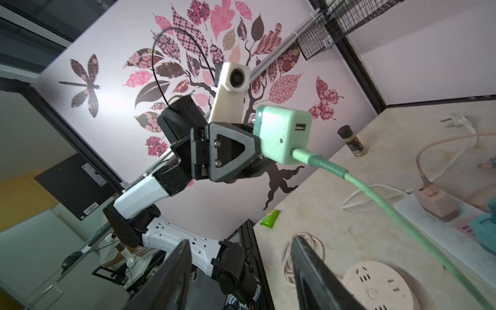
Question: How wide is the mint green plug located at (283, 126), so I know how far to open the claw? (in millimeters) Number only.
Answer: 49

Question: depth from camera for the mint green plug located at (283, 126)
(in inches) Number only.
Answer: 5.2

